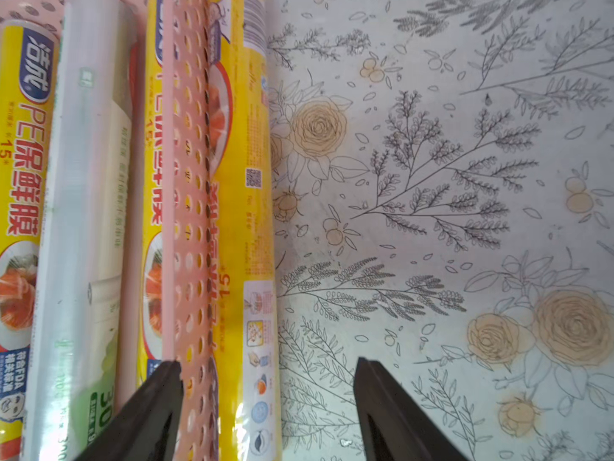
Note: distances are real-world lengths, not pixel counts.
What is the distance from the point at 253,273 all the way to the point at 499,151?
168mm

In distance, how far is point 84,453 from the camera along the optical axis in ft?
0.184

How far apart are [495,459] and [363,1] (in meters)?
0.282

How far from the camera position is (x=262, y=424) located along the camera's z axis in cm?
16.0

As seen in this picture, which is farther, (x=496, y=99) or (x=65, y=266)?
(x=496, y=99)

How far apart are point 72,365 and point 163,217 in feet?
0.391

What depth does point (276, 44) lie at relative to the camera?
21.0 centimetres

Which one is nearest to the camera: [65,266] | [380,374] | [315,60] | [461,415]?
[380,374]

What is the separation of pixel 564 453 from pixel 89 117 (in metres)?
0.335

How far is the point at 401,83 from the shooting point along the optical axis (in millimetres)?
202

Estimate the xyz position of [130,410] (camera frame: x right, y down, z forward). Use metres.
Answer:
(-0.045, 0.042, 0.068)

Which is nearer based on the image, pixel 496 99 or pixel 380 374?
pixel 380 374

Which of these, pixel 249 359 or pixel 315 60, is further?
pixel 315 60

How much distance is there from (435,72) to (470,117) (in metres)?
0.036

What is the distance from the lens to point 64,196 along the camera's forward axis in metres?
0.163

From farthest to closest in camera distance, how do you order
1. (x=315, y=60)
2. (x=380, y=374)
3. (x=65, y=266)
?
(x=315, y=60) > (x=65, y=266) > (x=380, y=374)

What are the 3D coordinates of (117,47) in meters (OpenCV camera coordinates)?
(-0.136, -0.122, 0.182)

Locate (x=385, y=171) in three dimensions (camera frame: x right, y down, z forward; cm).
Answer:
(5.0, -3.6, 19.7)

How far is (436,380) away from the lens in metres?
0.186

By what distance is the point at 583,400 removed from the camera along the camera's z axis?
18.3 cm

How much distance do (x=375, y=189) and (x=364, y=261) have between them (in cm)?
4.5

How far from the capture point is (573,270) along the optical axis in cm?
18.9

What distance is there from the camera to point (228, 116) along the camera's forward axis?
17.0cm
